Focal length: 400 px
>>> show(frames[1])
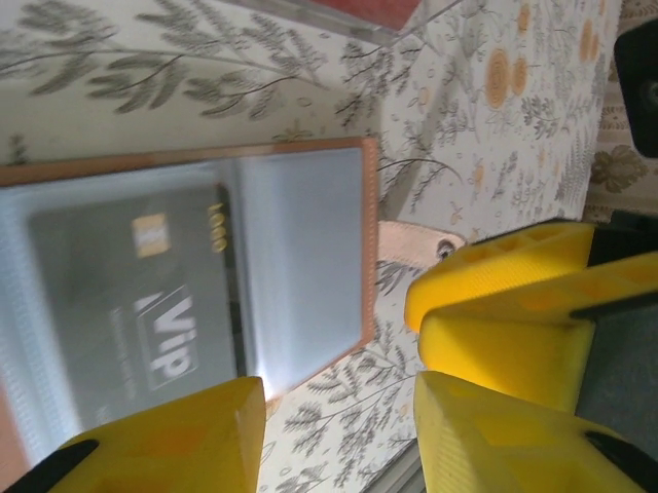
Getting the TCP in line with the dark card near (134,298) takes 5.7 centimetres left and 1.1 centimetres up.
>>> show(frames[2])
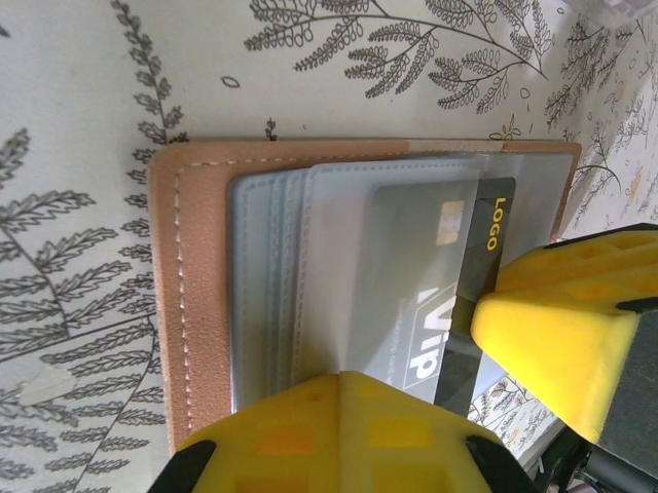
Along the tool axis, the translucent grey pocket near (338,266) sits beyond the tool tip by 0.5 centimetres.
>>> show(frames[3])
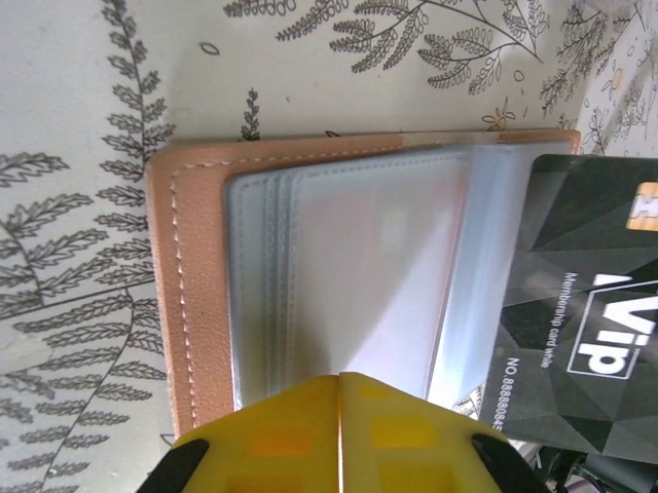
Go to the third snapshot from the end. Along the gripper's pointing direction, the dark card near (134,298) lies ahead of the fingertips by 2.4 centimetres.
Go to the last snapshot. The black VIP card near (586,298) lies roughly 7.8 centimetres from the fingertips.
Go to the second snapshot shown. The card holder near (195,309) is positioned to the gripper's left.
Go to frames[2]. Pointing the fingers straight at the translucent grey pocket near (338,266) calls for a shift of 0.0 centimetres left and 3.1 centimetres up.
